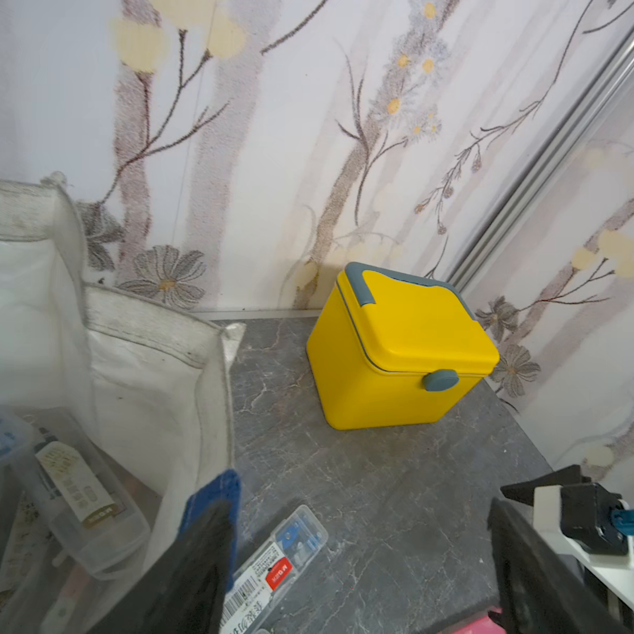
**Question:** Does the yellow lidded box surpass 20 centimeters in width?
**Answer:** Yes.

**Question:** Who's farther from the camera here, the yellow lidded box or the white canvas bag?
**Answer:** The farther one is the yellow lidded box.

**Question:** Work out how far the yellow lidded box at (394, 351) is from the white canvas bag at (9, 307). Measure in centimeters.
**Answer:** Best guess: 29.2 centimeters.

